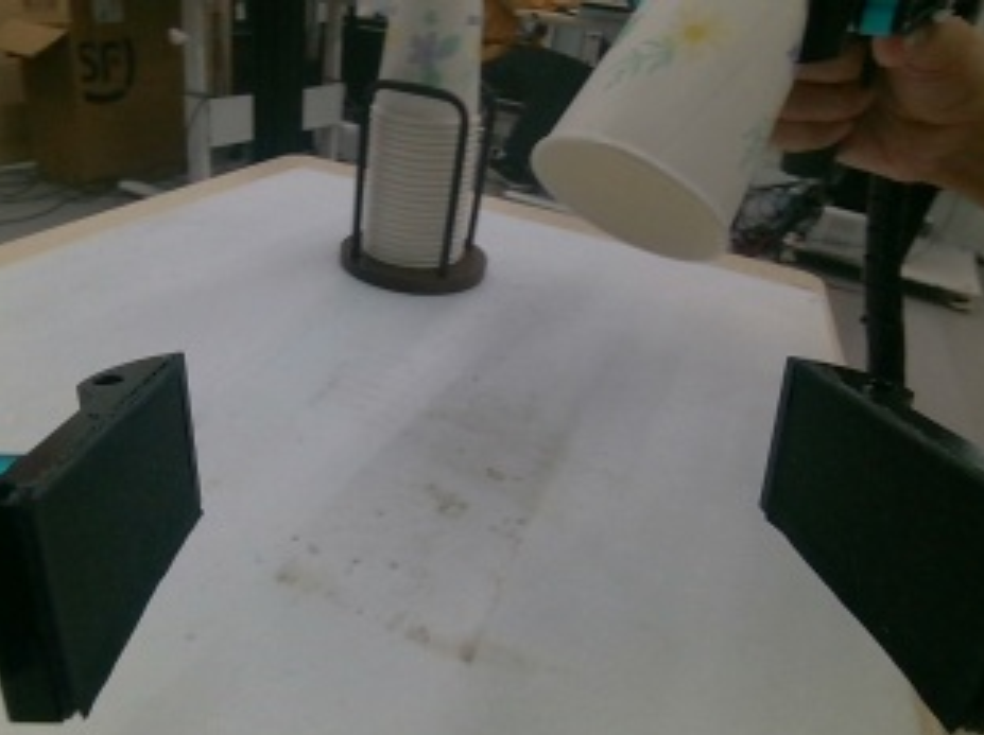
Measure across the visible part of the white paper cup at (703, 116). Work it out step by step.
Actual span ≈ 5.5 cm
Edge pixels: (594, 75), (767, 141)
Span in the image = √((767 - 594)² + (141 - 75)²) = 185 px
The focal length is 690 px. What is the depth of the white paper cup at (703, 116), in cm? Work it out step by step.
Depth = focal length · actual span / span in the image = 690 · 5.5 / 185 = 20.5 cm
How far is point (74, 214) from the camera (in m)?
2.206
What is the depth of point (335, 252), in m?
0.521
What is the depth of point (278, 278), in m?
0.467
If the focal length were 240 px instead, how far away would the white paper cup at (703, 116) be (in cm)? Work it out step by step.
Depth = focal length · actual span / span in the image = 240 · 5.5 / 185 = 7.1 cm
